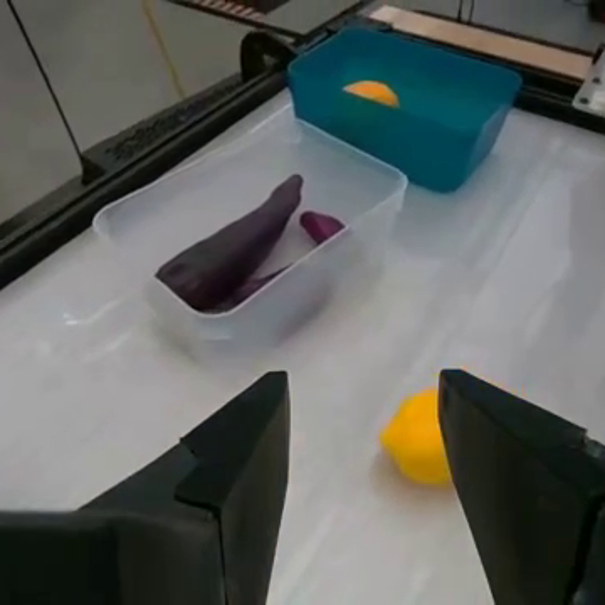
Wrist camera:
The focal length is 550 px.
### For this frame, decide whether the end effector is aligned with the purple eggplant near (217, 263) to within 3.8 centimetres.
No

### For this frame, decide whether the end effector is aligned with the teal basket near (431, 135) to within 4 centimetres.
No

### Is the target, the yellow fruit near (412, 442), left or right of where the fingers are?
Right

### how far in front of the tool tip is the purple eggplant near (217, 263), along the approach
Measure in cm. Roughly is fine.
24 centimetres

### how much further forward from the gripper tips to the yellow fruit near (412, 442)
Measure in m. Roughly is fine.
0.14 metres

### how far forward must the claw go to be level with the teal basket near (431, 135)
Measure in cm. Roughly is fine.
37 centimetres

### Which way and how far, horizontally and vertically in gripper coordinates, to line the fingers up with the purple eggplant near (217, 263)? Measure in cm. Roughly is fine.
7 centimetres to the left; 4 centimetres down

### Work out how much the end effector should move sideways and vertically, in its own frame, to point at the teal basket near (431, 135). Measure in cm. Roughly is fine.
9 centimetres to the right; 4 centimetres up

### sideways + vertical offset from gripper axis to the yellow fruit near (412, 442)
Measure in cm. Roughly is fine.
4 centimetres to the right; 11 centimetres down

